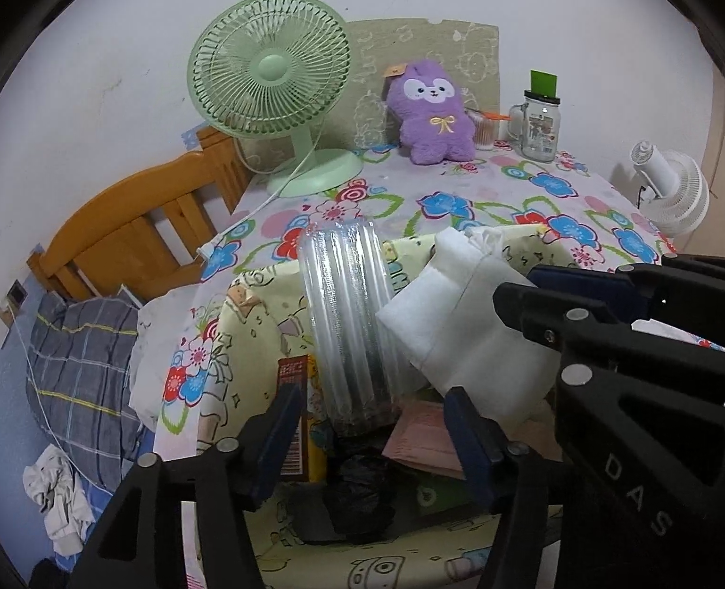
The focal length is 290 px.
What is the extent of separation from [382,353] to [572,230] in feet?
1.06

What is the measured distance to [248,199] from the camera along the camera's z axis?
473mm

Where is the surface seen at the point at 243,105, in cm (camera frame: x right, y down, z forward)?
(-15.1, -24.1, 28.8)

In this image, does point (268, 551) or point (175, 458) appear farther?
point (175, 458)

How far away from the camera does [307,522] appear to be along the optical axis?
0.12 metres

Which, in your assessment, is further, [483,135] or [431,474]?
[483,135]

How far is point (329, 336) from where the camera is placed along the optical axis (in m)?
0.14

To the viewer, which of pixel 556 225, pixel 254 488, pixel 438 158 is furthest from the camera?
pixel 438 158

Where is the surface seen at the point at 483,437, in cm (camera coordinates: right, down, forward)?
(3.4, 4.0, 7.0)

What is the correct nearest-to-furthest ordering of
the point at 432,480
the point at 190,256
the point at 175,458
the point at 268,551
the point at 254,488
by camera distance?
the point at 254,488
the point at 268,551
the point at 432,480
the point at 175,458
the point at 190,256

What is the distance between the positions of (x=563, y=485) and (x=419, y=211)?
13.53 inches

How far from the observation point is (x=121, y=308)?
0.62m

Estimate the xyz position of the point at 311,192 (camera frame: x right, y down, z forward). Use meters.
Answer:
(-0.080, -0.162, 0.436)

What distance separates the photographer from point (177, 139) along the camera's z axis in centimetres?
46.7

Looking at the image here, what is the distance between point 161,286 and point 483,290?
0.88 meters

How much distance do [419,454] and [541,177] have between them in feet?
1.59

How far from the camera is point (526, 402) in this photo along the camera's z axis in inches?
4.18

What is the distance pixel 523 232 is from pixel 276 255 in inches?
10.72

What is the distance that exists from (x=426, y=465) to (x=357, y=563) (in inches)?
2.37

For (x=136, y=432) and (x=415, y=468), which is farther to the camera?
(x=136, y=432)

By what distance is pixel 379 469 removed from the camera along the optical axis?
122mm

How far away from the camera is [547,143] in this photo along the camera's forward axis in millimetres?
414

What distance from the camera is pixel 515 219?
32.1 cm
